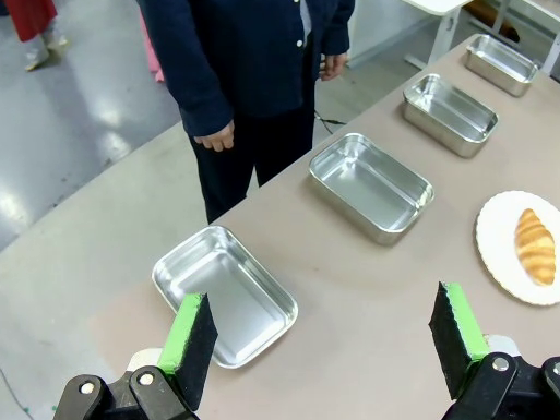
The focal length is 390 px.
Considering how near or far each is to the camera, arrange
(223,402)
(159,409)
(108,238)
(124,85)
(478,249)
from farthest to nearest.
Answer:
(124,85) > (108,238) > (478,249) > (223,402) > (159,409)

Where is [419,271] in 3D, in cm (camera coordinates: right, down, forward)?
(21.9, 9.6, 58.8)

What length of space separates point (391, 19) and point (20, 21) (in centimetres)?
248.9

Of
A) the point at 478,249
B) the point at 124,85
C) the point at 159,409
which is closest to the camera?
the point at 159,409

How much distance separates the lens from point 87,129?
2.046 meters

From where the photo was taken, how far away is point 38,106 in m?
2.207

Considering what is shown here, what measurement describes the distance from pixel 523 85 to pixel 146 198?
5.171ft

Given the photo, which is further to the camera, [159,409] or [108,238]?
[108,238]

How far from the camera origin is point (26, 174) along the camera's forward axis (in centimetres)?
187.4

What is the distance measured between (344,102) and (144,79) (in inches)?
49.47

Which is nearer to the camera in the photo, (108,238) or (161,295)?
(161,295)

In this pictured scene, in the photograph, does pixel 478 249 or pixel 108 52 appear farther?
pixel 108 52

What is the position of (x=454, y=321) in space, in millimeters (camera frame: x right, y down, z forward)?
(55, 35, 113)

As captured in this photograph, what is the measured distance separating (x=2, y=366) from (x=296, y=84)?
1.612 m

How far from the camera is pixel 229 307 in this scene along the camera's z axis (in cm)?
55.5

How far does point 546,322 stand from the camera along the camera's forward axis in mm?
519

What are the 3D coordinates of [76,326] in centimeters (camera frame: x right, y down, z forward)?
(-82.8, 47.0, 141.2)

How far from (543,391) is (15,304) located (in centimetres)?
190.3

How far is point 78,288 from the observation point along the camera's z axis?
1510 mm

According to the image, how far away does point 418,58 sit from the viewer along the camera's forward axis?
2.379 m

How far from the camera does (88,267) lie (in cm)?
156.8

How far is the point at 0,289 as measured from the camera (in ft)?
4.920

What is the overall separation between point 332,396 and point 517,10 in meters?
3.563
